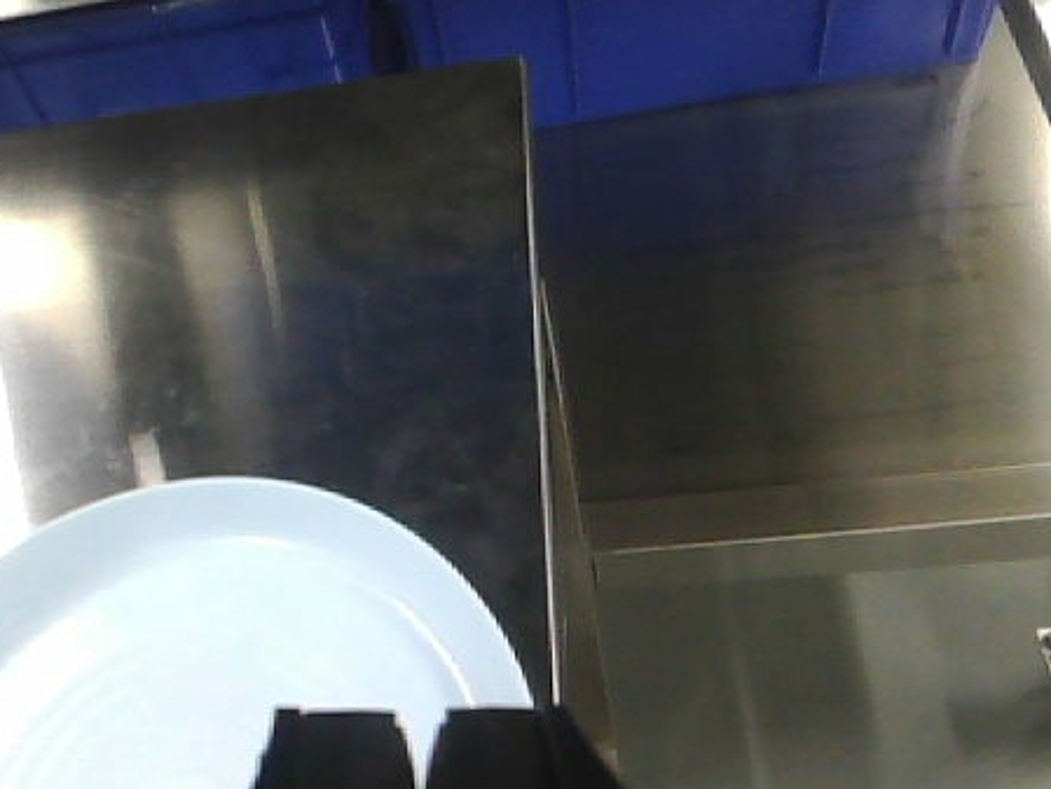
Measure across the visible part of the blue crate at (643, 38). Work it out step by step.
Physical size ~ 46.0 cm
Edge pixels: (406, 38), (981, 38)
Size in the image = 981 - 406 = 575 px
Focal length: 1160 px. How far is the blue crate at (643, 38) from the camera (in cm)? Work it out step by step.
Distance = focal length * physical size / size in the image = 1160 * 46.0 / 575 = 92.8 cm
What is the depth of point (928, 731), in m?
1.013
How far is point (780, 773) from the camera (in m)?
1.021
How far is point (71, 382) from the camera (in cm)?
37.7
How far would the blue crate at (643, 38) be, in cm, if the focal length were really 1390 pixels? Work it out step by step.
Distance = focal length * physical size / size in the image = 1390 * 46.0 / 575 = 111.2 cm
